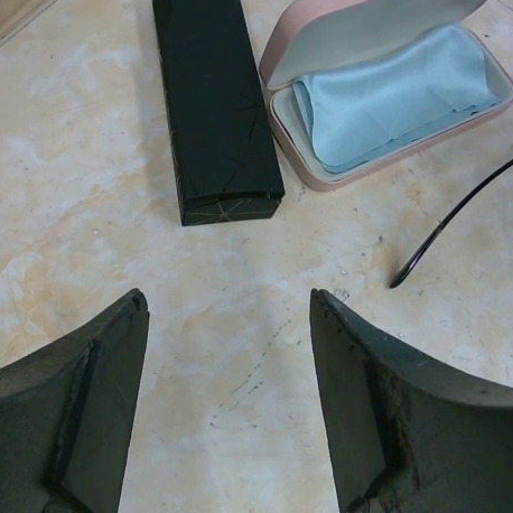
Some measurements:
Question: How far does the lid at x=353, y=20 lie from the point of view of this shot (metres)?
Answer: Depth: 0.220 m.

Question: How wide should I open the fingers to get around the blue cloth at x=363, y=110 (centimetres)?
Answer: My estimate is 5.5 cm.

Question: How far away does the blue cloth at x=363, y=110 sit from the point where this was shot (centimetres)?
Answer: About 27.9 cm.

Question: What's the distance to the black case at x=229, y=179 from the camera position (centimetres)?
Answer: Approximately 21.7 cm.

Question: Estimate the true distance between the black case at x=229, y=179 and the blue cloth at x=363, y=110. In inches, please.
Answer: Just about 4.7 in.

